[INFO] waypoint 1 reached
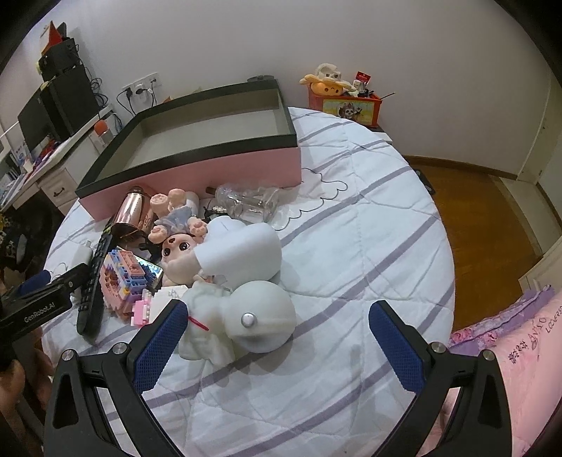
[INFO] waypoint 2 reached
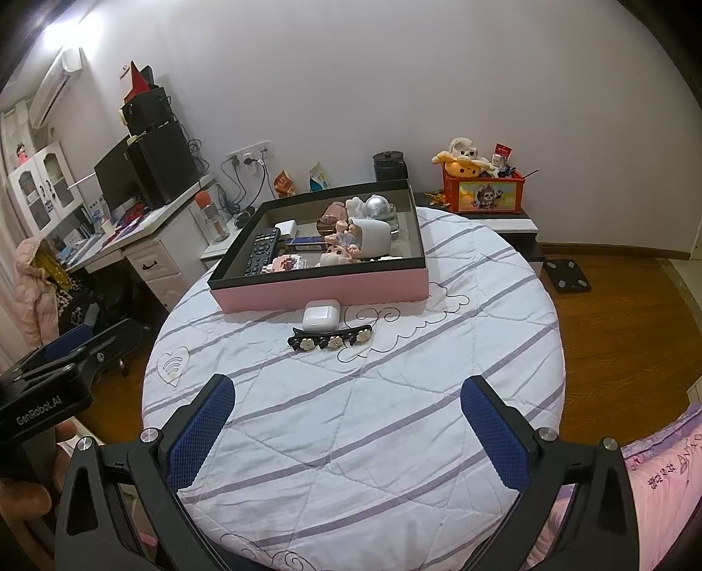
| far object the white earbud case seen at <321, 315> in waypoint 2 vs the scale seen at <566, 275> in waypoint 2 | the scale |
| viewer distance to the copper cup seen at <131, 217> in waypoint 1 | 0.172 metres |
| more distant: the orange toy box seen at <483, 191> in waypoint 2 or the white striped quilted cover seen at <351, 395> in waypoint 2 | the orange toy box |
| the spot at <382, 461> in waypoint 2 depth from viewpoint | 0.188 metres |
